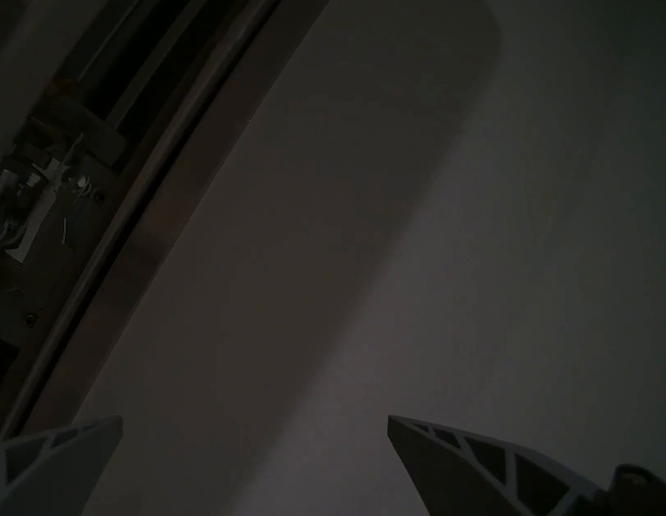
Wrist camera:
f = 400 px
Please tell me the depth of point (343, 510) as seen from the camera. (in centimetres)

Somewhere near 29 centimetres.

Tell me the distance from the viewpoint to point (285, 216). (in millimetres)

Approximately 261 millimetres.

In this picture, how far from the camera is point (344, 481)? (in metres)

0.29 metres, roughly.

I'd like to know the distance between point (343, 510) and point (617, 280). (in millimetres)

It comes to 308 millimetres.

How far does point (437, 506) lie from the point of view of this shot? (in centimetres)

I'd say 9 centimetres.

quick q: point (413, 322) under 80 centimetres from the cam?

yes

